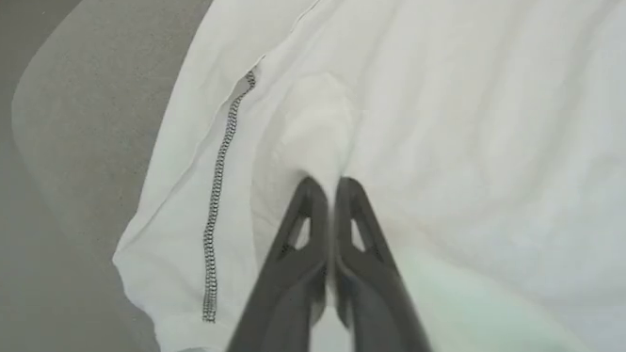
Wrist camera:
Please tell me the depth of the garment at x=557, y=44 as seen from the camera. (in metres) About 0.249 metres.
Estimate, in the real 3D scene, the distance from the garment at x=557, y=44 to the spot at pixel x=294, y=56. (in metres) About 0.160 metres.
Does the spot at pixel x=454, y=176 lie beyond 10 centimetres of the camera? Yep.
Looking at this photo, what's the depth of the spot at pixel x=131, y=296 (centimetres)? About 29.3 centimetres.
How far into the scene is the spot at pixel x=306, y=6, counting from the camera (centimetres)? About 33.2 centimetres.
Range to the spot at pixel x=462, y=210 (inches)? About 9.1 inches.
